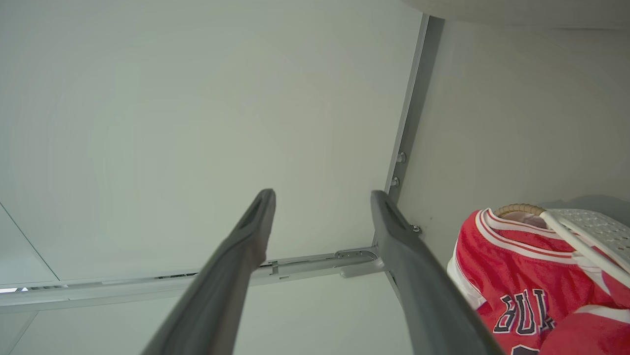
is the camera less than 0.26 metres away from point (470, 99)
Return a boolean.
false
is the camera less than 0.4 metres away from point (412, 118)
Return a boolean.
false
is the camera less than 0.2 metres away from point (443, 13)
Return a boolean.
false
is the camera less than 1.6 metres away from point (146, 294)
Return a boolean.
true
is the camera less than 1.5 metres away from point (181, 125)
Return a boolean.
true
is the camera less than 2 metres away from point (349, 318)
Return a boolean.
true
